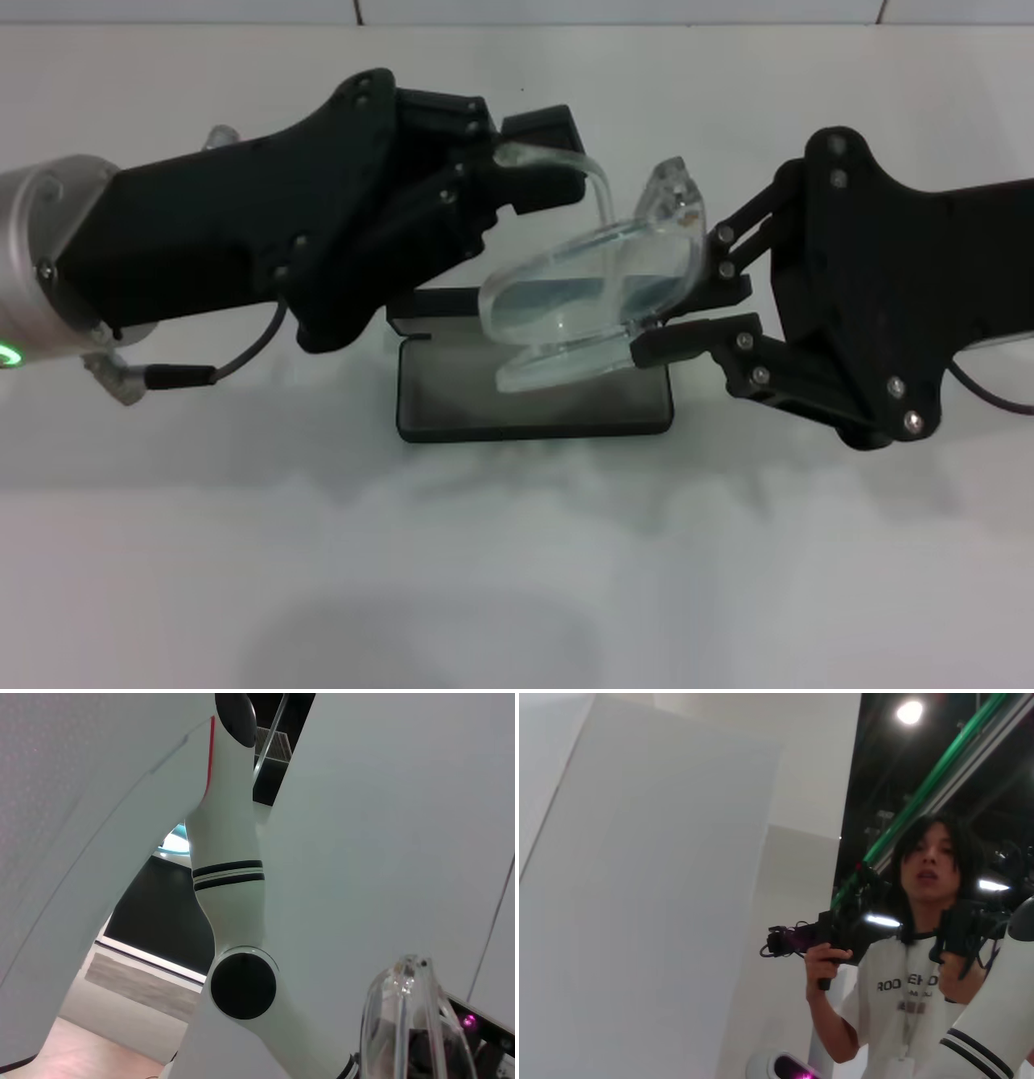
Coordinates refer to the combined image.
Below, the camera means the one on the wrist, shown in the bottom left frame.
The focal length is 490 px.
The camera's distance to the spot at (334, 721) comes out to 81.2 centimeters.
The depth at the spot at (151, 1046) is 277.5 centimeters.
The distance from the spot at (269, 1043) to the spot at (444, 774) is 54.2 centimeters.
From where the picture was taken, the spot at (269, 1043) is about 42.7 centimeters away.
The distance from the camera to the spot at (313, 915) is 76.7 centimeters.
From the lens, the spot at (444, 774) is about 77.0 centimeters away.
